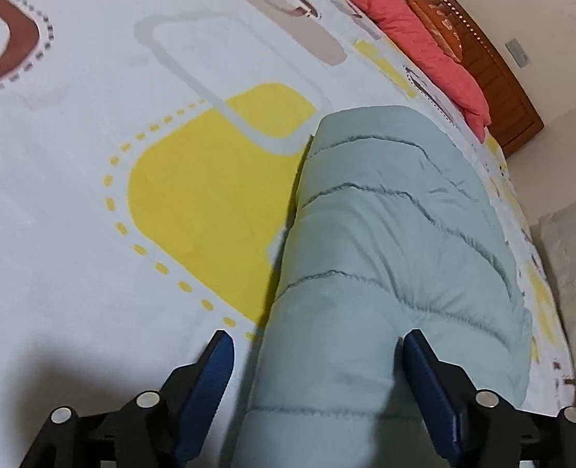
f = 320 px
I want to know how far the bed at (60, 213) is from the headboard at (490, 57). approx. 196.0 cm
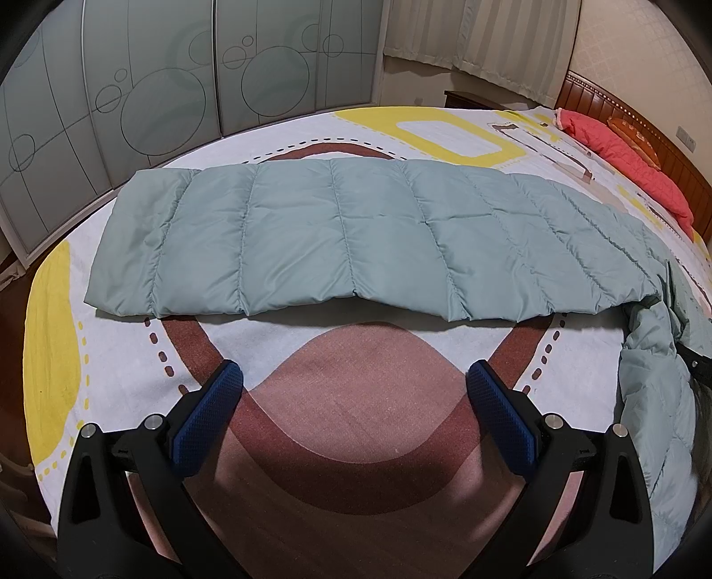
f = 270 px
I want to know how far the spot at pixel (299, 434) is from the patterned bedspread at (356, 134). approx. 27.3 cm
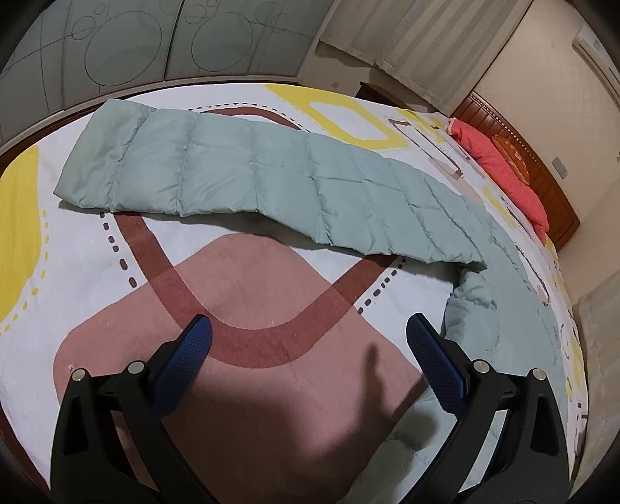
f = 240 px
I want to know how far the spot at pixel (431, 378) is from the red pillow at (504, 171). approx. 148.3 cm
